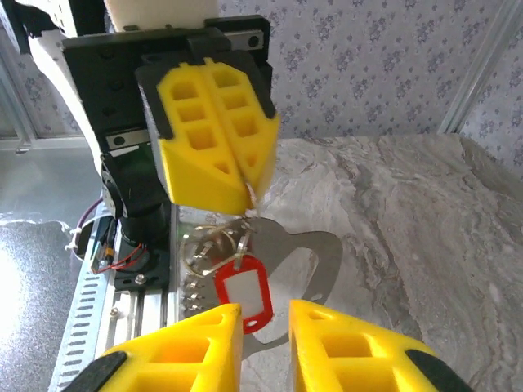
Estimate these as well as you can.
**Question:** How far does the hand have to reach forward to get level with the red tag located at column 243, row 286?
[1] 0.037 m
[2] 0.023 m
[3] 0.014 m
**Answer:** 1

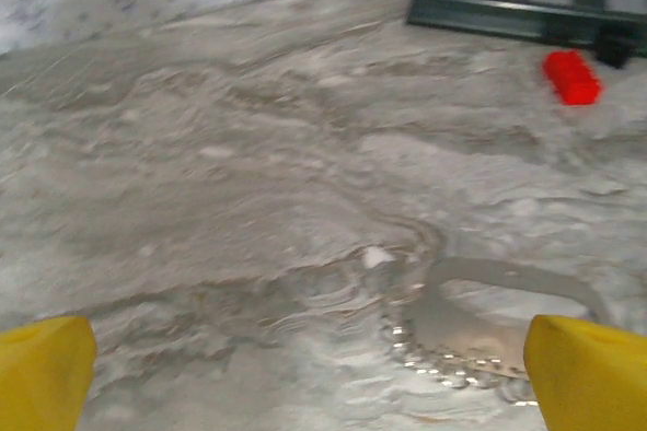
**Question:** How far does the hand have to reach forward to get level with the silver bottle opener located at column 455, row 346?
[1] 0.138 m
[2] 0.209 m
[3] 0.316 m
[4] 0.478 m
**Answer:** 1

